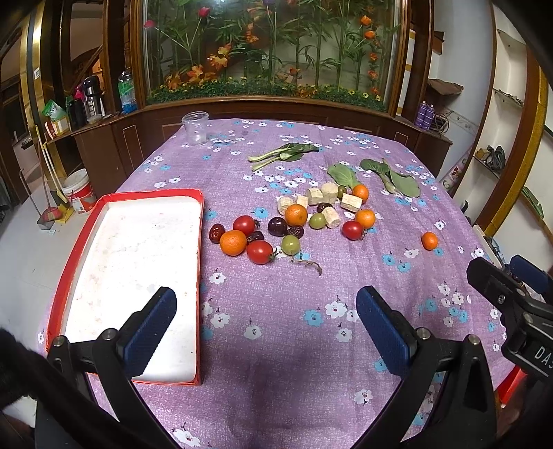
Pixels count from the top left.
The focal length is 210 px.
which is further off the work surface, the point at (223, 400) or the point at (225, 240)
the point at (225, 240)

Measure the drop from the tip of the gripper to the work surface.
roughly 4.6 in

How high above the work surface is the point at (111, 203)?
roughly 0.9 in

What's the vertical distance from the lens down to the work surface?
roughly 9.1 in

